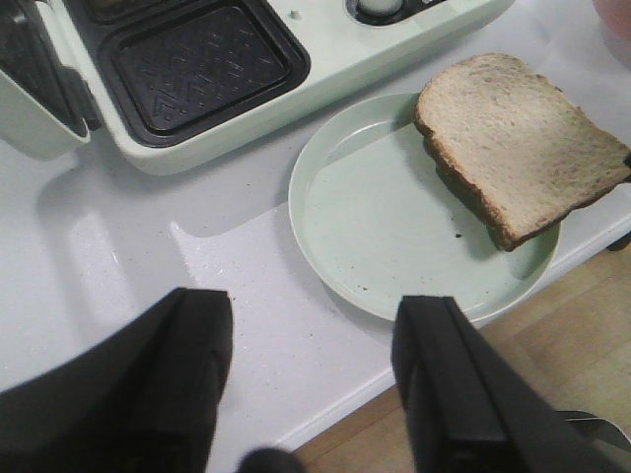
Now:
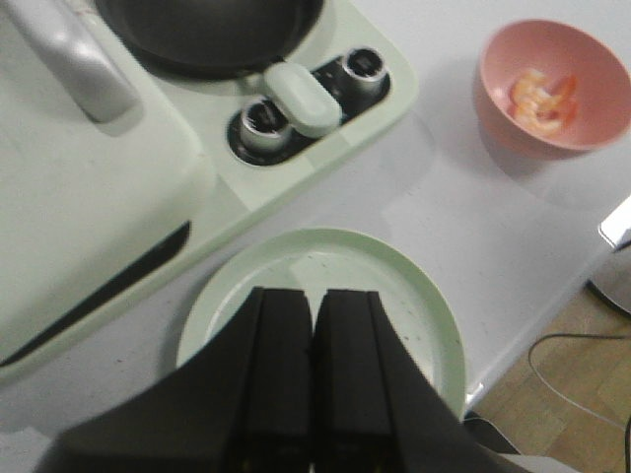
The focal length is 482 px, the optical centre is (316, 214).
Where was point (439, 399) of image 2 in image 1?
on the gripper
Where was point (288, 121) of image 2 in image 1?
out of view
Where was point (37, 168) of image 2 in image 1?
out of view
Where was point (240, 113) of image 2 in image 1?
out of view
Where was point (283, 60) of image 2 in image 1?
out of view
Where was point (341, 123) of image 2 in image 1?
out of view
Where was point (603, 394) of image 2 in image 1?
out of view
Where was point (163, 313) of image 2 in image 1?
[281, 156]
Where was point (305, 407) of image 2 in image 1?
on the gripper
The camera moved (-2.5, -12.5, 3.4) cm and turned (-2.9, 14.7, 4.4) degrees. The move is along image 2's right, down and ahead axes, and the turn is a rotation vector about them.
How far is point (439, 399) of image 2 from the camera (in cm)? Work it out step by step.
Same point in image 1: it moves with the camera, so can't triangulate
Depth by eye ~ 7.9 cm
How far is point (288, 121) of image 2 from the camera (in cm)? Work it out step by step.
Same point in image 1: out of view, so can't triangulate
Depth by eye ~ 30.6 cm
